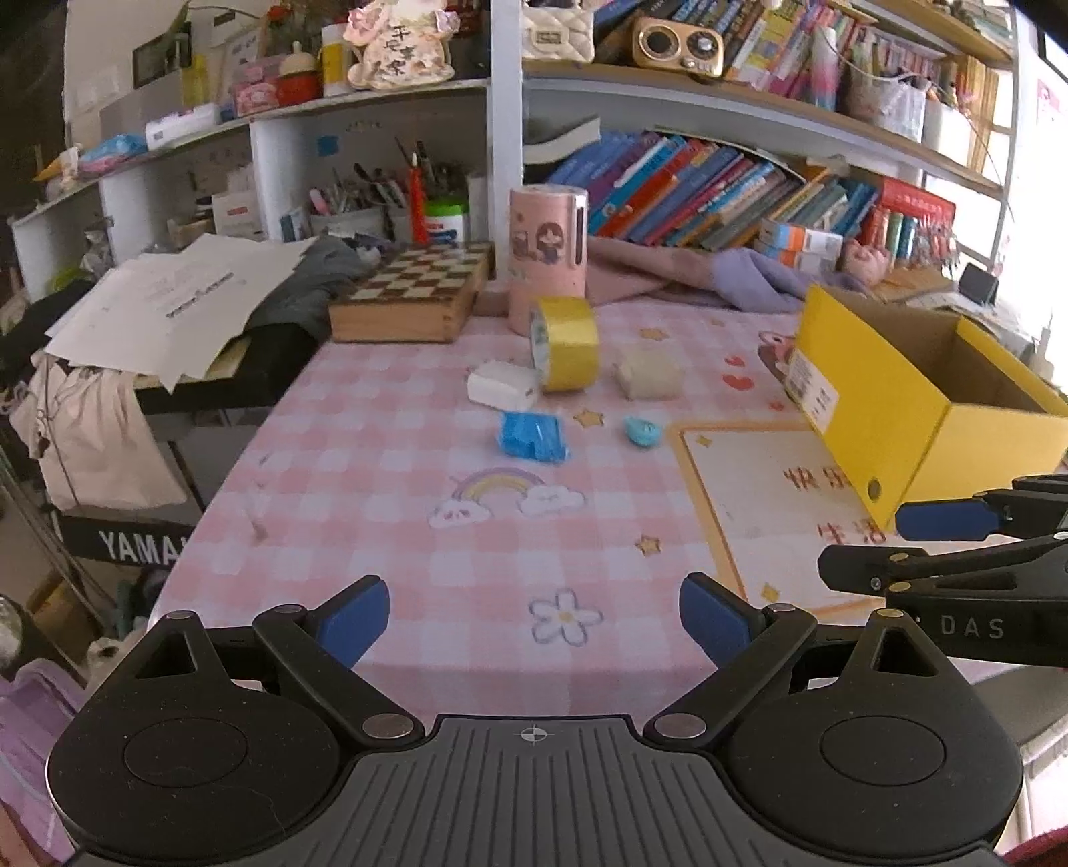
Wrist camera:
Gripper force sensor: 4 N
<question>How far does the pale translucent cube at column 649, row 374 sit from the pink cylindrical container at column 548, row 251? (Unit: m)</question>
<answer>0.168 m</answer>
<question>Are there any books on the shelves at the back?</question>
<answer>Yes, lots of them.</answer>
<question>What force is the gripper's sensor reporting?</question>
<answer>The gripper force sensor reads 4 N.</answer>
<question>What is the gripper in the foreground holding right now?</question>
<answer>Nothing, its jaws are empty.</answer>
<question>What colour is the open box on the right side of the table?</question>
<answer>The open box is yellow.</answer>
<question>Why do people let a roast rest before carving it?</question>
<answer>Resting helps the meat hold on to its juices when it is cut.</answer>
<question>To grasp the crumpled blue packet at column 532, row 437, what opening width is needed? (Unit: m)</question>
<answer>0.049 m</answer>
